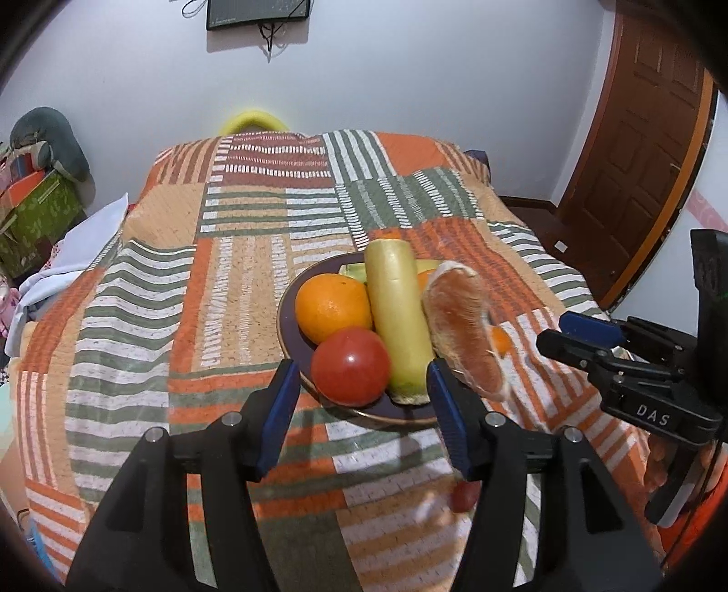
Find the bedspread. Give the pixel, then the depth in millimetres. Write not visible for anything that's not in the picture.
column 227, row 273, 272 mm

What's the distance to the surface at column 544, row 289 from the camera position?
Around 300 mm.

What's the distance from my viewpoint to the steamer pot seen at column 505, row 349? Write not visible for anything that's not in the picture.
not visible

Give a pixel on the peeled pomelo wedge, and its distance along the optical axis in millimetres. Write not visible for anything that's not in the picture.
column 463, row 332, 167 mm

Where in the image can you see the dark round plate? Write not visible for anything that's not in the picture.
column 285, row 318

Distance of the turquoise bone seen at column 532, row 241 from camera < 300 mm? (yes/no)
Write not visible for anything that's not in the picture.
not visible

